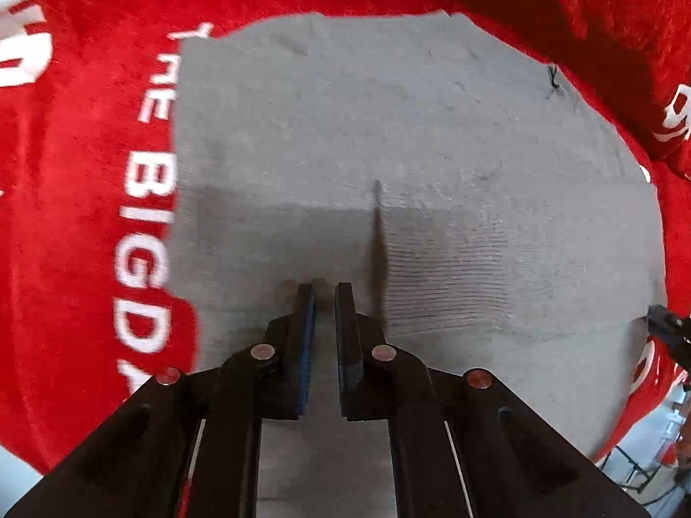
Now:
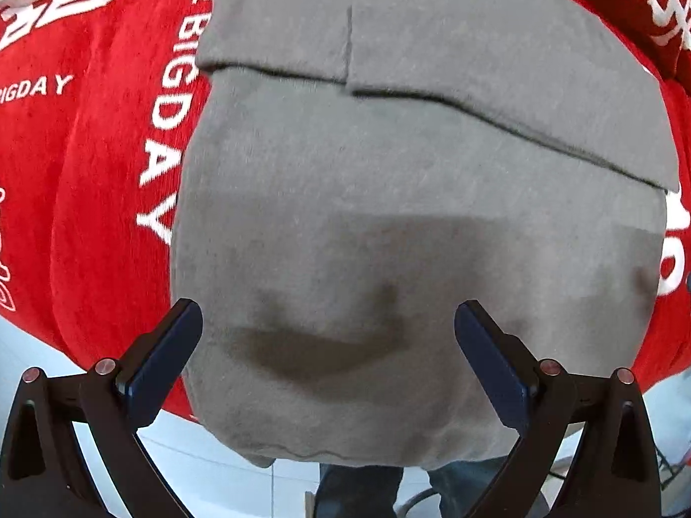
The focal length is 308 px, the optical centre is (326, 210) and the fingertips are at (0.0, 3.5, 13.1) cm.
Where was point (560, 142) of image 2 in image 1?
[571, 327]
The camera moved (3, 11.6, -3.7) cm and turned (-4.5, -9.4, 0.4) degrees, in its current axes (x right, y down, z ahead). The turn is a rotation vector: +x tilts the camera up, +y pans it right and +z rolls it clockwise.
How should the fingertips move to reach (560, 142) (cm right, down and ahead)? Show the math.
In image 1: (571, 327)
Lens distortion: too large to triangulate
Depth by eye ≈ 16.4 cm
Right of the camera ≈ 16.3 cm
Down from the camera ≈ -4.7 cm
From the fingertips = (right, down, depth) - fingertips = (16.3, -4.7, 16.4) - (0.0, 3.5, 13.1) = (16.3, -8.2, 3.3) cm
Between the fingers? no
